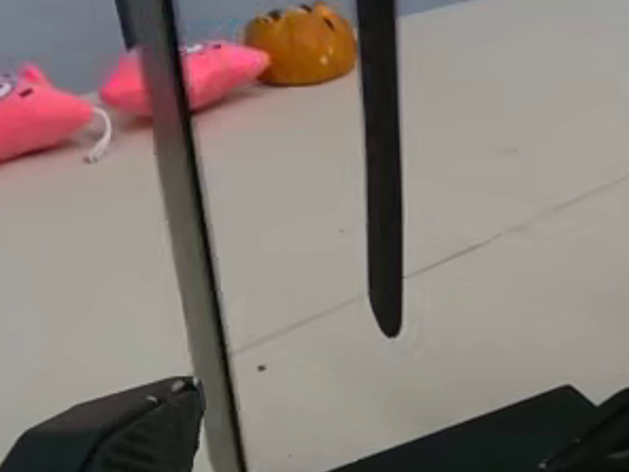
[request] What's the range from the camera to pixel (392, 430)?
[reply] around 25.7 centimetres
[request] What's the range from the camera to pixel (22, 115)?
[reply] around 53.7 centimetres
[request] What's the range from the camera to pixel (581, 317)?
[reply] around 29.6 centimetres
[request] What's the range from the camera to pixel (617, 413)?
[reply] around 21.3 centimetres
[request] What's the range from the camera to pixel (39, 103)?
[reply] around 54.2 centimetres
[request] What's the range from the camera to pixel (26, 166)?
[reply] around 53.8 centimetres
